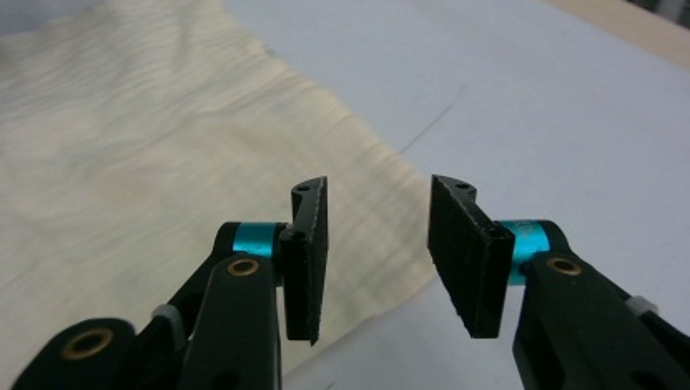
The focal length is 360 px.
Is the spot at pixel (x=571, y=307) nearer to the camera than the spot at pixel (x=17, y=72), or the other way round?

the spot at pixel (x=571, y=307)

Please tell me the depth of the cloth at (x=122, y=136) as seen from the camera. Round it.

20 cm

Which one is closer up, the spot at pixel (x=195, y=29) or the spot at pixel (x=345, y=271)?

the spot at pixel (x=345, y=271)

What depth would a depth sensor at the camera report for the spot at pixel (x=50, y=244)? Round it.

17 cm

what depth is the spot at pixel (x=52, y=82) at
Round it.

22 cm

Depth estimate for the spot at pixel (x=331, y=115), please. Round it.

21 cm

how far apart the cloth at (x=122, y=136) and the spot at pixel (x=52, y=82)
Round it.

7 cm

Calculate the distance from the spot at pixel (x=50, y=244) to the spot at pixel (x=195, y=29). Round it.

16 cm

